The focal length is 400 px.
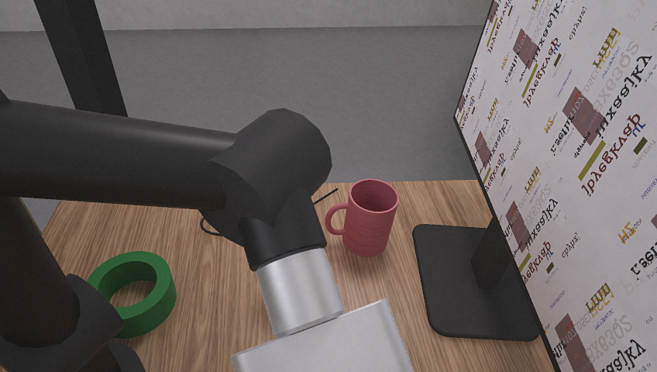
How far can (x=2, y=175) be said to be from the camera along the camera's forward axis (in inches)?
9.26

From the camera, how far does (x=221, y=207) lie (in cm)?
29.8

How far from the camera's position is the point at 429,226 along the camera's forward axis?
0.737m

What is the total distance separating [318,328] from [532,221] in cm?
33.3

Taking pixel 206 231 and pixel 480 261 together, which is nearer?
pixel 480 261

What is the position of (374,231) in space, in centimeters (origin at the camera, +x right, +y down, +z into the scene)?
(7.4, 7.3, 64.1)

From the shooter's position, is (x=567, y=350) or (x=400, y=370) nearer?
(x=400, y=370)

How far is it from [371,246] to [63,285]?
441 millimetres

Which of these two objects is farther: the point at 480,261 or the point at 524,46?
the point at 480,261

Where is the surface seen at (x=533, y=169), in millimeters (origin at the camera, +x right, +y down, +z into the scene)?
(251, -20, 490)

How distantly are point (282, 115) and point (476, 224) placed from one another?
0.562m

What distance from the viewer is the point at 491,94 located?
0.624 m

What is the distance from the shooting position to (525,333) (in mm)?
589

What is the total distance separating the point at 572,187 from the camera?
413 mm

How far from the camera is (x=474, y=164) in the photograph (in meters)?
0.671

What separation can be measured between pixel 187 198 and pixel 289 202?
7.1cm

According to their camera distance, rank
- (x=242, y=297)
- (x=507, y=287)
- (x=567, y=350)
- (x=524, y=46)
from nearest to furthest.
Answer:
(x=567, y=350) < (x=524, y=46) < (x=242, y=297) < (x=507, y=287)

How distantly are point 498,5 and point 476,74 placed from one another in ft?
0.369

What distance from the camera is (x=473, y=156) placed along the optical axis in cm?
67.6

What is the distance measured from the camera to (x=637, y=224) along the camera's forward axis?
12.96 inches

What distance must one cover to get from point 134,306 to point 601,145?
57.3cm

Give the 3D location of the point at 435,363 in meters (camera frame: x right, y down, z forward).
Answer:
(0.148, 0.246, 0.555)

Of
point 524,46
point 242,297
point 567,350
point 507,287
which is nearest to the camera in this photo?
point 567,350
